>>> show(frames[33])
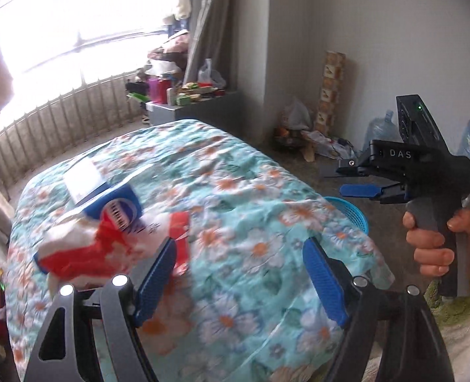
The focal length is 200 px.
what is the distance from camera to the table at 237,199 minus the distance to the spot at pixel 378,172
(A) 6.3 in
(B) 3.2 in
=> A
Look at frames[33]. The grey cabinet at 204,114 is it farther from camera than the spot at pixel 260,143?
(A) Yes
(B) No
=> B
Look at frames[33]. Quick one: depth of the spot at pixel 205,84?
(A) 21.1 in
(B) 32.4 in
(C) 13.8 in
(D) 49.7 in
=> D
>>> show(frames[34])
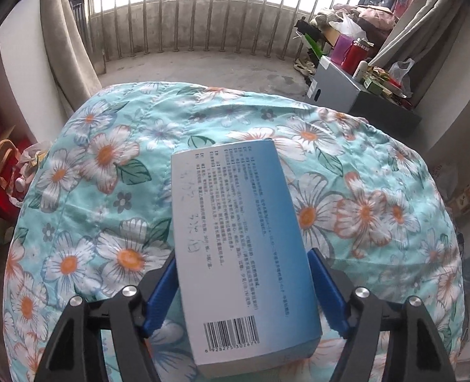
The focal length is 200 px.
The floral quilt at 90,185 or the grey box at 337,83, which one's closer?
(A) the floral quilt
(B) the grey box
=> A
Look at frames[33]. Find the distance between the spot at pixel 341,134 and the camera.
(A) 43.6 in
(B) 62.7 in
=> B
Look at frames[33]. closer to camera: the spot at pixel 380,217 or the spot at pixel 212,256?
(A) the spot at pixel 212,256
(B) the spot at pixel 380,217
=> A
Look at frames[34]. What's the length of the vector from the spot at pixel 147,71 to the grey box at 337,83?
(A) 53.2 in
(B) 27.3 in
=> A
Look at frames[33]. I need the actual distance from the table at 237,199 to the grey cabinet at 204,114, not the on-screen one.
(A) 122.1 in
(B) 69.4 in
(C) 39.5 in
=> C
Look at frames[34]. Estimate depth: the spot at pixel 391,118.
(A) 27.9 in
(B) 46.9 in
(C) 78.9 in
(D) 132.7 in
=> A
